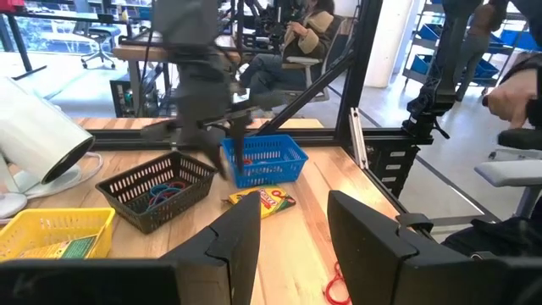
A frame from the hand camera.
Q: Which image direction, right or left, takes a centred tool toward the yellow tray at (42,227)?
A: left
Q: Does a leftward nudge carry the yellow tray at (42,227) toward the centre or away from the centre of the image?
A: away from the centre
